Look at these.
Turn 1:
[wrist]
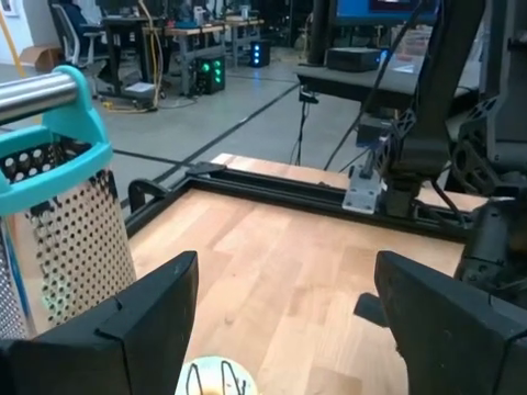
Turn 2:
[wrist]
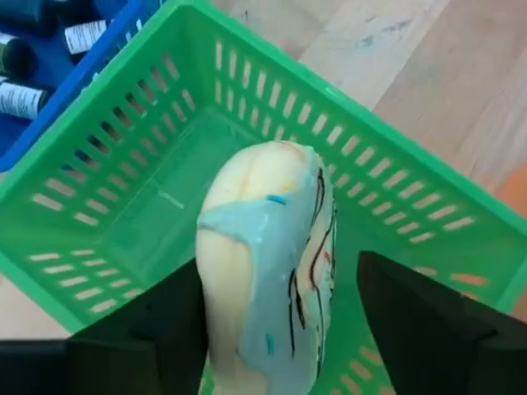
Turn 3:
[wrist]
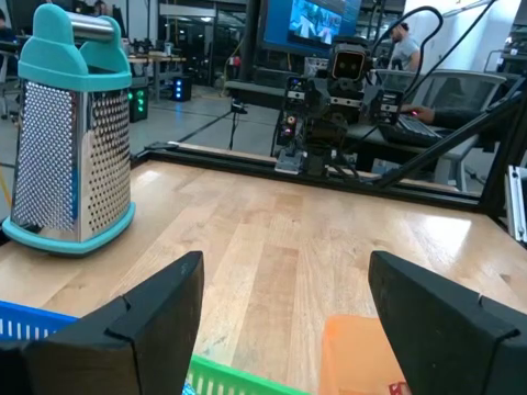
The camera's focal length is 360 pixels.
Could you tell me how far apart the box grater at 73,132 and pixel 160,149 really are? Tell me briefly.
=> Around 447 millimetres.
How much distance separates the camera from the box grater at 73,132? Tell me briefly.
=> About 351 millimetres from the camera.
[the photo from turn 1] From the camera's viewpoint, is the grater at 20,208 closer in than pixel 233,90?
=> Yes.
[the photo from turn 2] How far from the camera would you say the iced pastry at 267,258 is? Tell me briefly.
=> About 77 millimetres from the camera.
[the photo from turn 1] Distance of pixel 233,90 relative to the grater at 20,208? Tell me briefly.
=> Approximately 5055 millimetres.
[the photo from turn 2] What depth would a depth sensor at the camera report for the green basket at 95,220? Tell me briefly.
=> It's roughly 155 millimetres from the lens.
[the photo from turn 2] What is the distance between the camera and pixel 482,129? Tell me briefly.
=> Roughly 185 millimetres from the viewpoint.
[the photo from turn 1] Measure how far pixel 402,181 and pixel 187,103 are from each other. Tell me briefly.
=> approx 4190 millimetres
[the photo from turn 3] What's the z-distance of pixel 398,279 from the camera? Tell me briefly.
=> Looks like 89 millimetres.
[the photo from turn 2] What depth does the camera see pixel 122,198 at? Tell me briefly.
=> It's about 163 millimetres away.
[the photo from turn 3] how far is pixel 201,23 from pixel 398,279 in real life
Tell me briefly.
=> It's about 5842 millimetres.
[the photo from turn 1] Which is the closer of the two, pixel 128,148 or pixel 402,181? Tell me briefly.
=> Pixel 402,181, it seems.
